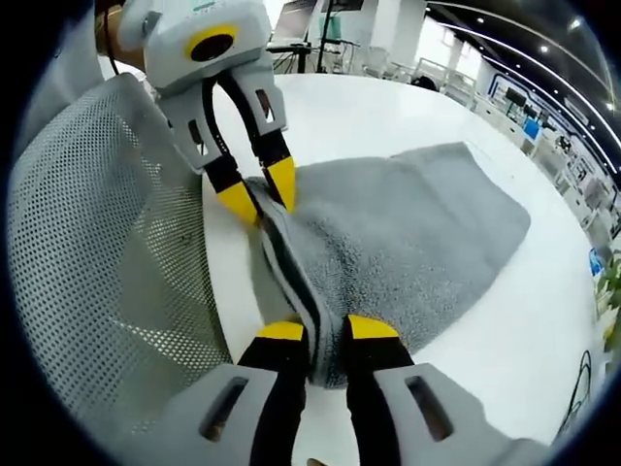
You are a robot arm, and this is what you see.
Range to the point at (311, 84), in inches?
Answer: Approx. 19.2 inches.
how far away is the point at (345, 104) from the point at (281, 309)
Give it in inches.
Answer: Approx. 16.5 inches.
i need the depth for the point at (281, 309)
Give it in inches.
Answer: Approx. 5.1 inches.
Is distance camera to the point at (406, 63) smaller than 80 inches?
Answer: No.
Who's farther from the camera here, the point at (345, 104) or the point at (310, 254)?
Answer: The point at (345, 104).
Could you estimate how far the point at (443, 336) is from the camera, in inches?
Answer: Approx. 4.8 inches.
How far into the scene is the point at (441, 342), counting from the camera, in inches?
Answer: Approx. 4.7 inches.
